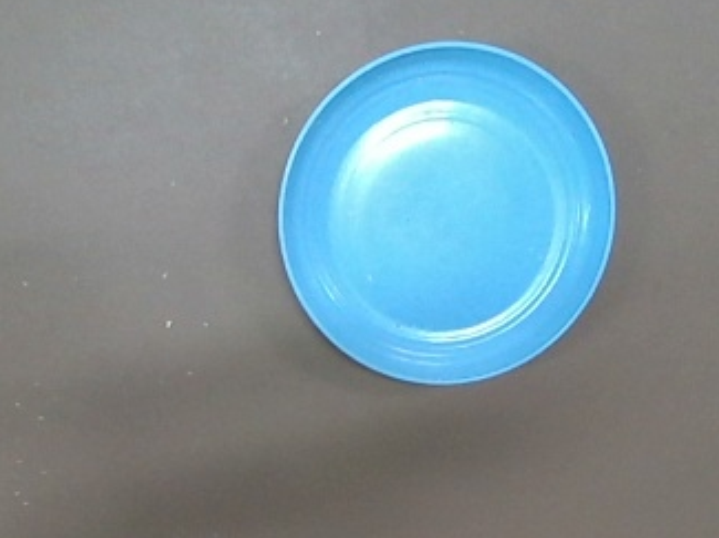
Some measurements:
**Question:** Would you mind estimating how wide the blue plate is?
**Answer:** 7.7 inches

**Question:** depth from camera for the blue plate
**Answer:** 20.3 inches

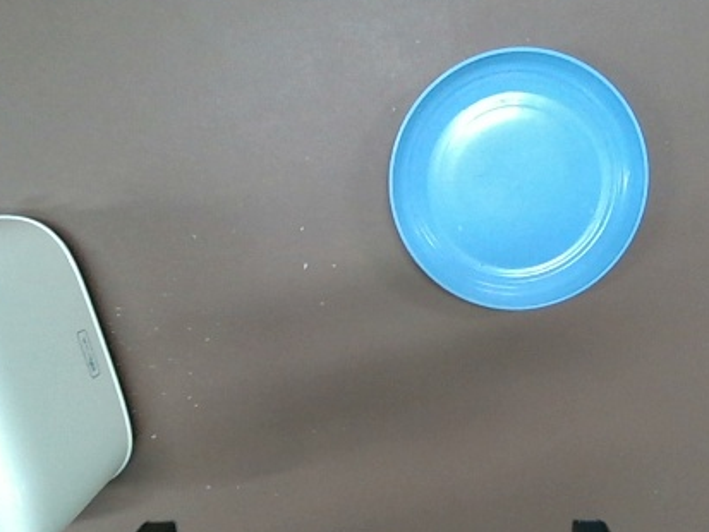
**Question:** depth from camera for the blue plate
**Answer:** 20.3 inches

